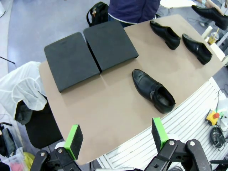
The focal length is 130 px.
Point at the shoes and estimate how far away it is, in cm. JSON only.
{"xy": [153, 90], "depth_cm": 56.2}
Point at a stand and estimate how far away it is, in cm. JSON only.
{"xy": [91, 53], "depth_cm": 63.5}
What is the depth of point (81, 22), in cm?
209.7
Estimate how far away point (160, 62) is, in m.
0.72
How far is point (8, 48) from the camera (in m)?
1.84
